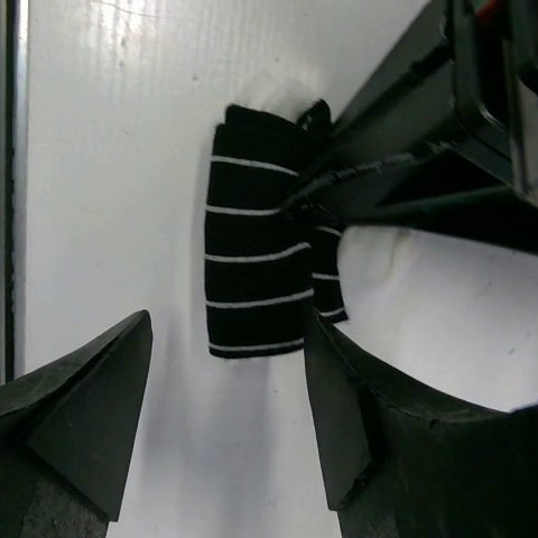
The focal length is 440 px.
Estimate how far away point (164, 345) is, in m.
0.191
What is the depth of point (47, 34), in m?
0.157
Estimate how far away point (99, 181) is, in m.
0.171
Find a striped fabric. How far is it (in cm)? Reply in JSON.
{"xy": [270, 263], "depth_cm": 15.9}
